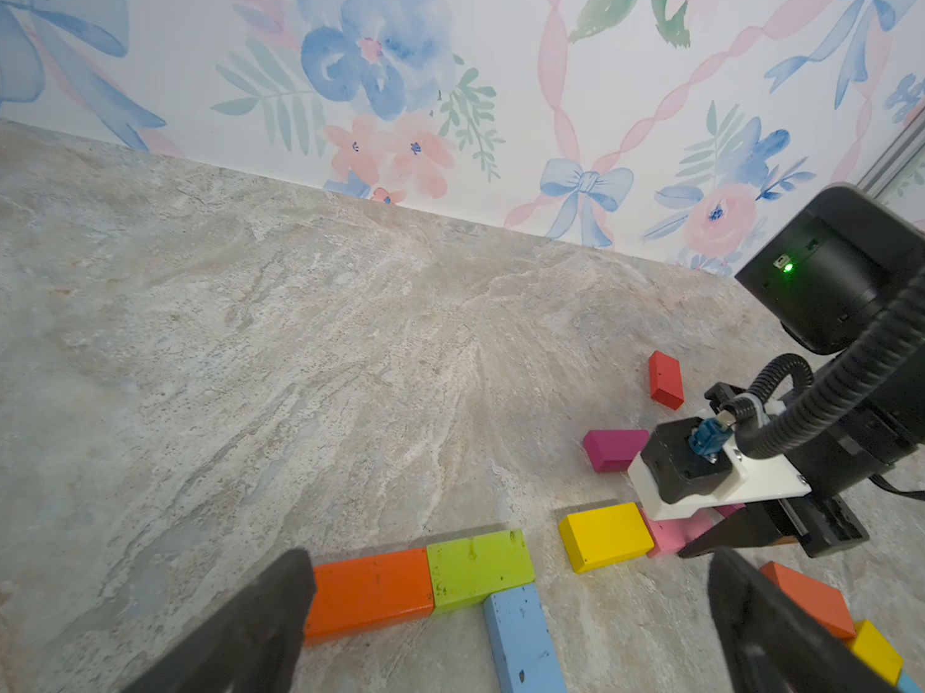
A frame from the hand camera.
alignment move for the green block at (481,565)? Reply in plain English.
17 mm left and 123 mm down should do it.
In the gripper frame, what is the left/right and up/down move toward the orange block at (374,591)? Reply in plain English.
Go 67 mm left and 110 mm down.
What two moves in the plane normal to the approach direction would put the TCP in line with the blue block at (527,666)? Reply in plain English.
That's 7 mm right and 141 mm down.
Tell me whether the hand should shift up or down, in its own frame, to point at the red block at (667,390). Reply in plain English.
For pointing at the red block at (667,390), the required vertical shift in gripper coordinates is down.
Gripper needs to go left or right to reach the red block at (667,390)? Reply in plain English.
Hmm, right.
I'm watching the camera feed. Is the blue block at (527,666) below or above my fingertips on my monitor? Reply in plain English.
The blue block at (527,666) appears below the fingertips in the photo.
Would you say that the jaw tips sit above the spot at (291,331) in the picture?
No.
